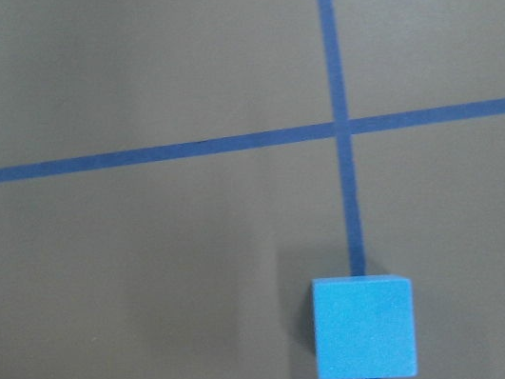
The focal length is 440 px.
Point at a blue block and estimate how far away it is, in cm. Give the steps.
Location: (364, 319)
Edge pixels: (315, 330), (413, 324)
Size in pixels = sqrt((413 - 315)^2 + (330 - 324)^2) = 98 px
Real size: about 5.0 cm
Distance = focal length * real size / size in pixels = 440 * 5.0 / 98 = 22.4 cm
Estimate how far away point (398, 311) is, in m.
0.23
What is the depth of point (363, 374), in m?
0.23
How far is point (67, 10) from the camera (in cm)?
30.1
